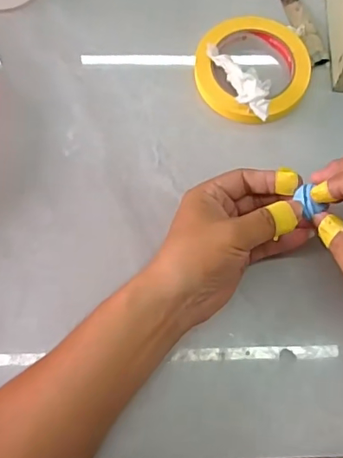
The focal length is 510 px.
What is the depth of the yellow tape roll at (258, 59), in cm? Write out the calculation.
Endpoints: (193, 68), (312, 68)
Actual span ≈ 11.5 cm
Apparent span = 312 − 193 = 119 px
Distance = focal length × actual span ÷ apparent span = 510 × 11.5 ÷ 119 = 49.3 cm
